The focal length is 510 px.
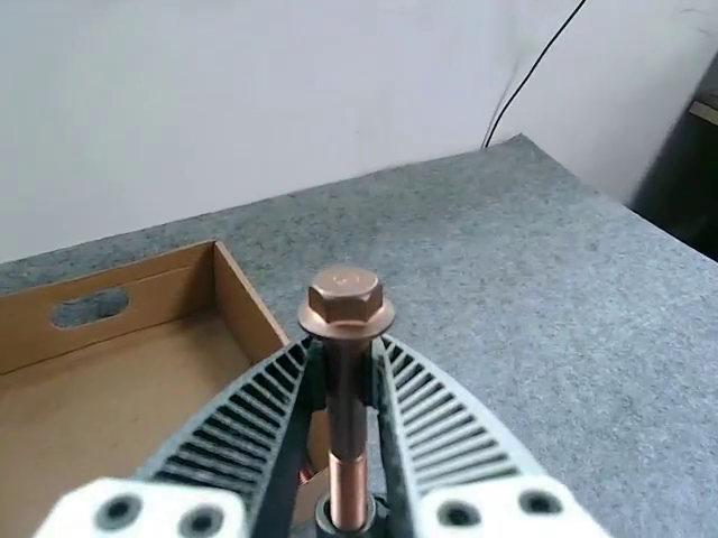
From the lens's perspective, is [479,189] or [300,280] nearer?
[300,280]

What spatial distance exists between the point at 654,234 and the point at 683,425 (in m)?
0.279

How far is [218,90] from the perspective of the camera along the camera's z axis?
16.87 inches

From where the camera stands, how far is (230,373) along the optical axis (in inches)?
14.03

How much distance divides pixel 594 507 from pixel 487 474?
0.300 metres

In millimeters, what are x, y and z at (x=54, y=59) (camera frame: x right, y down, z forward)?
(-207, -143, 345)

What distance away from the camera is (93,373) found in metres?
0.342

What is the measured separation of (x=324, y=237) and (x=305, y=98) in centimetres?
13.4

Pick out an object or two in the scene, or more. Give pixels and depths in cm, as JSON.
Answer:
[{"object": "copper bolt", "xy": [346, 306], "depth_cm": 11.3}]

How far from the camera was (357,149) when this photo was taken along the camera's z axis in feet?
1.859

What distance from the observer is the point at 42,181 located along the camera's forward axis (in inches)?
15.29

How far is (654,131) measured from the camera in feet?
3.360

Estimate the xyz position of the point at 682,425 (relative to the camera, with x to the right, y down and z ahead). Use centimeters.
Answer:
(24.4, 11.8, 38.2)

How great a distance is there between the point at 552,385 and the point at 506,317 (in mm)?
73

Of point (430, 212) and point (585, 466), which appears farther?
point (430, 212)

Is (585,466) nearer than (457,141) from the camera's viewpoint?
Yes

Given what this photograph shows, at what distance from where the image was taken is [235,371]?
14.08 inches

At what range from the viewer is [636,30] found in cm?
76.0
